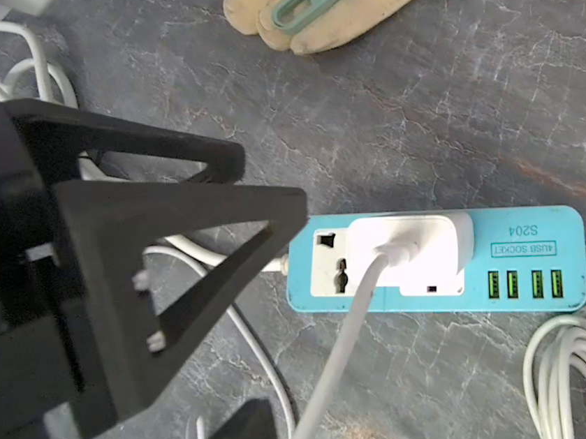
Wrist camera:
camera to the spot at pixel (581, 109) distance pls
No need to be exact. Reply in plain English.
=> The spot at pixel (581, 109) lies at roughly 230mm from the camera.
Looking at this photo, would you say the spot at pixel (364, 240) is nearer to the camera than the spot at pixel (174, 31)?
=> yes
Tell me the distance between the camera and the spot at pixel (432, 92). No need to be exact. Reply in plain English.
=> The camera sees the spot at pixel (432, 92) at a depth of 272mm.
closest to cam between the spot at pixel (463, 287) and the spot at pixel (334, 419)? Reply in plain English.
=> Between the spot at pixel (463, 287) and the spot at pixel (334, 419), the lens is nearest to the spot at pixel (463, 287).
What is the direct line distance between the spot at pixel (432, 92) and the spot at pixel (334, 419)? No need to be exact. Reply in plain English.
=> The segment joining the spot at pixel (432, 92) and the spot at pixel (334, 419) has a length of 184mm.
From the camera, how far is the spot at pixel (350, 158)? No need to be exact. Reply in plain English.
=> The distance between the lens and the spot at pixel (350, 158) is 292mm.
